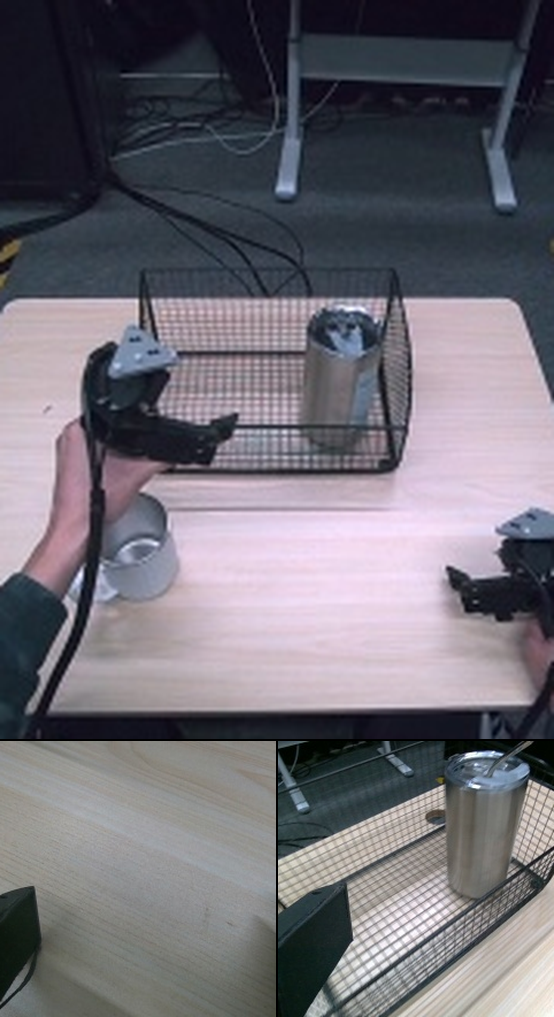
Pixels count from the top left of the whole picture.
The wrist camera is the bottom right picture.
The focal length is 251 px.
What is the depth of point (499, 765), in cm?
24.8
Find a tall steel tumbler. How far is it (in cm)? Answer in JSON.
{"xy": [484, 821], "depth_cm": 25.4}
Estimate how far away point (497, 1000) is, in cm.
27.8
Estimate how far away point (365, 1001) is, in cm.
27.4
